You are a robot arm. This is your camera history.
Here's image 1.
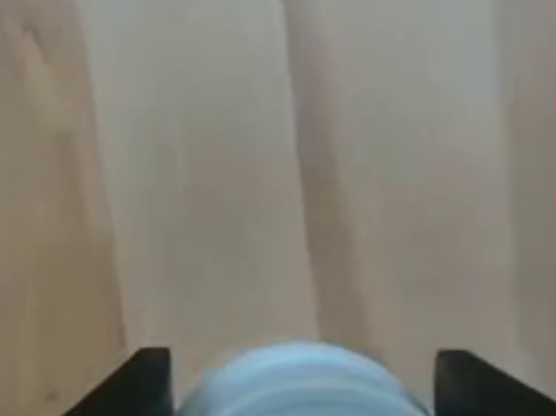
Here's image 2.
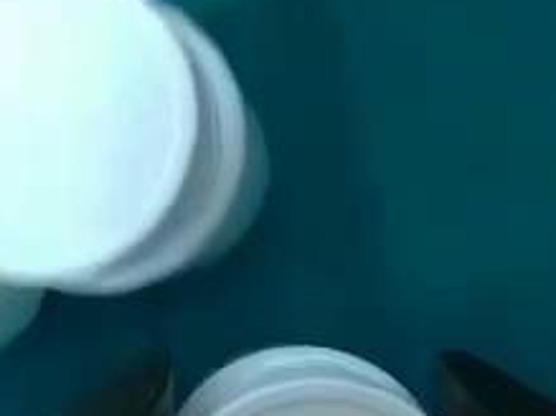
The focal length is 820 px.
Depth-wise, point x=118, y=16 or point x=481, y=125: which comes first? point x=118, y=16
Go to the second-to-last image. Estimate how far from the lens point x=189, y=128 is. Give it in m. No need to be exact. 0.19
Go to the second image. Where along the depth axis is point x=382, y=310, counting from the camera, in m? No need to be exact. 0.15
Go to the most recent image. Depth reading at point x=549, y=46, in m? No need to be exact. 0.15
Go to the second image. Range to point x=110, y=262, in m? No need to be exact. 0.08
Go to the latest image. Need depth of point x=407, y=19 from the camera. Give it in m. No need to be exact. 0.16
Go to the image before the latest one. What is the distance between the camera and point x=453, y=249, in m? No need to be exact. 0.20
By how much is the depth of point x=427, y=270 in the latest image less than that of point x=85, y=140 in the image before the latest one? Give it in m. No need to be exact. 0.03
